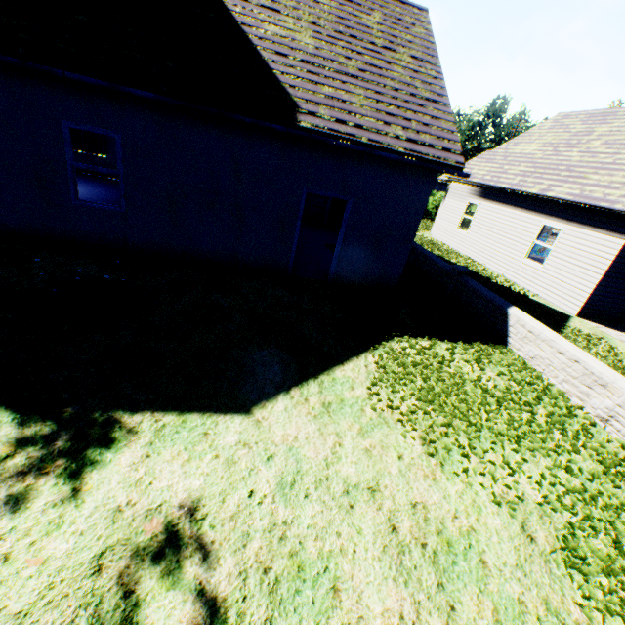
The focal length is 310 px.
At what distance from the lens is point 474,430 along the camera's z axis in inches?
176

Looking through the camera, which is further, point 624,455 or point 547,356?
point 547,356

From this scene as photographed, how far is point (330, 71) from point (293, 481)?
8710mm

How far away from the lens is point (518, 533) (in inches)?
129

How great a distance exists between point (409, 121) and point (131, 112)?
243 inches

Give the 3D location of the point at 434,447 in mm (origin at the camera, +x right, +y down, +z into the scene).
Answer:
(1571, 1748, 4039)

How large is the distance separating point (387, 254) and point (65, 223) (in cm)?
771

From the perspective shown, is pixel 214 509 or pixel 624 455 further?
pixel 624 455

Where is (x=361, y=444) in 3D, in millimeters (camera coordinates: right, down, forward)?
(611, 1640, 3873)

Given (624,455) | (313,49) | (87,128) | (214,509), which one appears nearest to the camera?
(214,509)

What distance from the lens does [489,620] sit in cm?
255

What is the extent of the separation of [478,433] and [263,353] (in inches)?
135

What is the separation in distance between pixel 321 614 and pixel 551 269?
1350 centimetres

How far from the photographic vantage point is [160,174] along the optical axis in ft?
22.3

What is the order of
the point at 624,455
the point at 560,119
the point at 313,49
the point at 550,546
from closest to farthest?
the point at 550,546 < the point at 624,455 < the point at 313,49 < the point at 560,119

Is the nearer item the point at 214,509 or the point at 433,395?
the point at 214,509

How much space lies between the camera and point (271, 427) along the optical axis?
150 inches

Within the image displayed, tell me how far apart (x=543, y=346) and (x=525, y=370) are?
2.06ft

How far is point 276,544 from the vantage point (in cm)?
271

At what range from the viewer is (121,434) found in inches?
131

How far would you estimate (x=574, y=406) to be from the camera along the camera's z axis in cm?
552

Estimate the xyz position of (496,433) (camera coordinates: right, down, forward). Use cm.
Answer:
(263, 172, 447)

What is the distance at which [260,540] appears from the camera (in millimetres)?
2711
